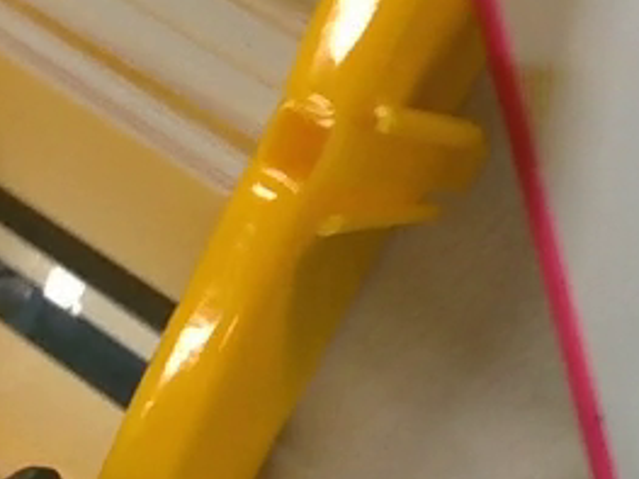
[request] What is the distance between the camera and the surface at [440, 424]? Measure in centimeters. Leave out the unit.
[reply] 20.5
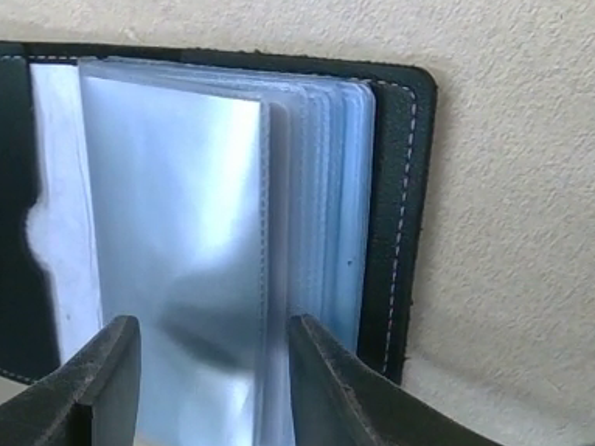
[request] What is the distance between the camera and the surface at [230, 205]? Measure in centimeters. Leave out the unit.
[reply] 14.2
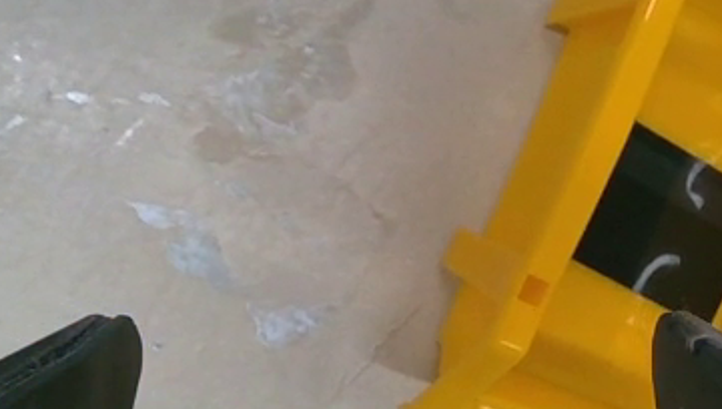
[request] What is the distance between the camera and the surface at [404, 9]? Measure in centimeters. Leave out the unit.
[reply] 28.6
